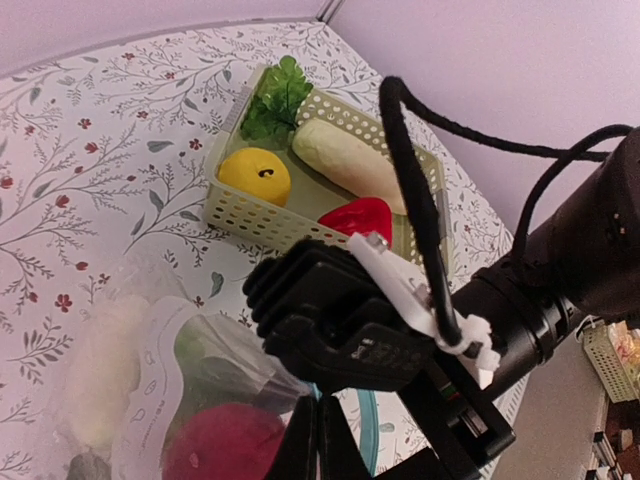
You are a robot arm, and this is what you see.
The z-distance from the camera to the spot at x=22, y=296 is 8.8 inches.
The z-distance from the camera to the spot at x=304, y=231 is 13.0 inches.
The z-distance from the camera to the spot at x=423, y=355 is 3.3 inches.
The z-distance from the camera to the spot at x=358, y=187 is 17.2 inches.
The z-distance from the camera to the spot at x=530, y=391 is 19.0 inches.
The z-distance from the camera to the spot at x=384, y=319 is 2.9 inches.
